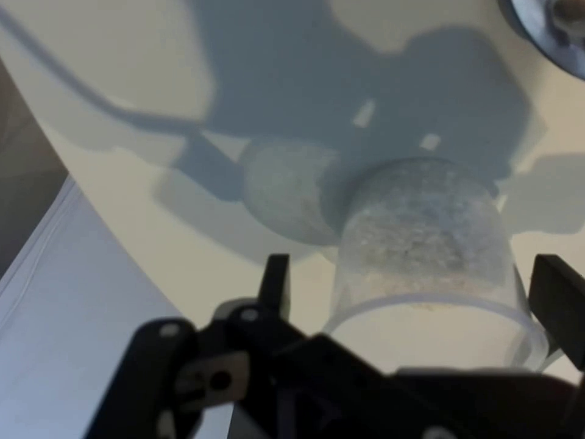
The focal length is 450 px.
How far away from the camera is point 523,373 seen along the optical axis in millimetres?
94

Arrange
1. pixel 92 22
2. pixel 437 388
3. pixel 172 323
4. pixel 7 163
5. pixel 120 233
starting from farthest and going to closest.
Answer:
pixel 7 163 > pixel 120 233 > pixel 92 22 > pixel 172 323 > pixel 437 388

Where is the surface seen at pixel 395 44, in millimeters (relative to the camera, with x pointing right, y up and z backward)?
(31, 53, -134)

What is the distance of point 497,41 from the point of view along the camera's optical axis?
0.421 feet

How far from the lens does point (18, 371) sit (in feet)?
3.208

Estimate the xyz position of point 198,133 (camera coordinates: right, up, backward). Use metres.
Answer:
(-0.035, 0.033, -0.173)

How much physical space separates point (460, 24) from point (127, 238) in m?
0.181

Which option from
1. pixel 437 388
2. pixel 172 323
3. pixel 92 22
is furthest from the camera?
pixel 92 22

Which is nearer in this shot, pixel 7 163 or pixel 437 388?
pixel 437 388

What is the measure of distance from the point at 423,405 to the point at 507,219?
0.428ft

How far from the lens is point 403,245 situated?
13.6 centimetres

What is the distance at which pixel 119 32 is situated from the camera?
147 millimetres

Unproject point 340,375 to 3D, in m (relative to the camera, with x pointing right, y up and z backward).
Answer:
(0.009, -0.030, -0.086)

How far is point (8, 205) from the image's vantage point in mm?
1482

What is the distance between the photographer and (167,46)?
0.485ft

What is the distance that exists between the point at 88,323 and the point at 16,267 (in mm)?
200

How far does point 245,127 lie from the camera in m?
0.167

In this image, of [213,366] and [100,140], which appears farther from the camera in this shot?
[100,140]

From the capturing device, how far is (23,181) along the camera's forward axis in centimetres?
137.7

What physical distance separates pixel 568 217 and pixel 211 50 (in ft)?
0.497

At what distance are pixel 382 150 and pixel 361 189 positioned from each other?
20 mm

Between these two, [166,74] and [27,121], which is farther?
[27,121]

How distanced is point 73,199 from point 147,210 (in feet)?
3.695
